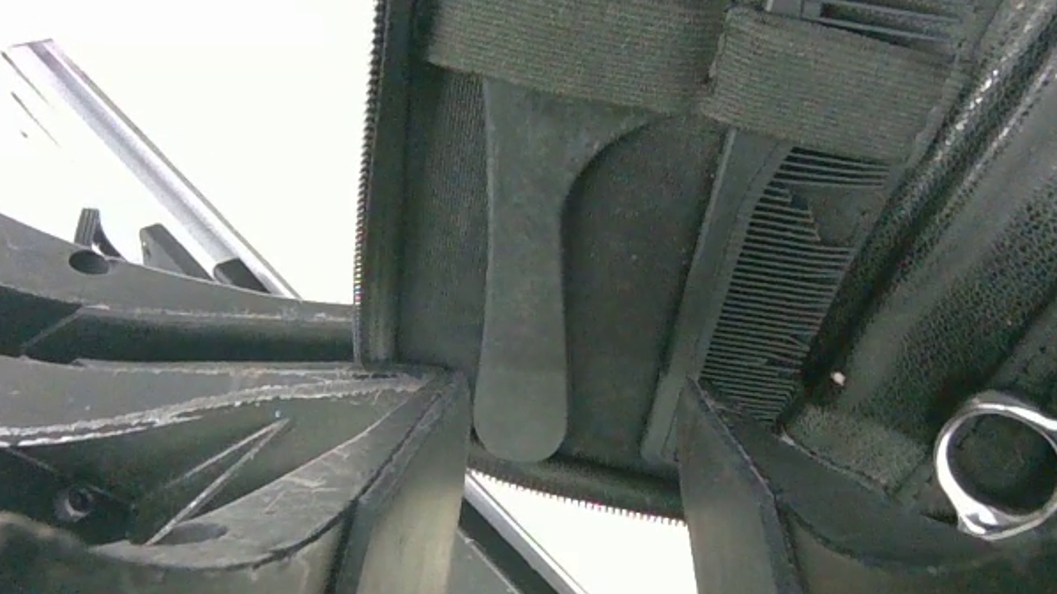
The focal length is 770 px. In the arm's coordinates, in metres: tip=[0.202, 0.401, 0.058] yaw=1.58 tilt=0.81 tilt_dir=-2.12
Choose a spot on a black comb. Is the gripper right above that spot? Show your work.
Black comb: at (522, 317)
Going straight down, the gripper lands at: (570, 389)
Error right in the picture ≈ -0.017 m
Error up in the picture ≈ 0.008 m
Picture right, in the arm's axes = (cos(yaw), sin(yaw)) = (cos(1.58), sin(1.58)) = (-0.009, 1.000)
Picture up, in the arm's axes = (-sin(yaw), cos(yaw)) = (-1.000, -0.009)
Move = error right * picture right + error up * picture up = -0.017 * (-0.009, 1.000) + 0.008 * (-1.000, -0.009) = (-0.008, -0.017) m
Target = tip + move = (0.202, 0.401) + (-0.008, -0.017) = (0.194, 0.384) m
Length of the move = sqrt((-0.008)^2 + (-0.017)^2) = 0.019 m
Lined up (within 0.02 m)? 0.019 < 0.02, so yes
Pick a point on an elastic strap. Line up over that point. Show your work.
Elastic strap: at (603, 41)
Going straight down, the gripper lands at: (570, 389)
Error right in the picture ≈ 0.002 m
Error up in the picture ≈ 0.065 m
Picture right, in the arm's axes = (cos(yaw), sin(yaw)) = (cos(1.58), sin(1.58)) = (-0.009, 1.000)
Picture up, in the arm's axes = (-sin(yaw), cos(yaw)) = (-1.000, -0.009)
Move = error right * picture right + error up * picture up = 0.002 * (-0.009, 1.000) + 0.065 * (-1.000, -0.009) = (-0.065, 0.001) m
Target = tip + move = (0.202, 0.401) + (-0.065, 0.001) = (0.137, 0.402) m
Length of the move = sqrt((-0.065)^2 + 0.001^2) = 0.065 m
Lined up already (within 0.02 m)? 0.065 >= 0.02, so no
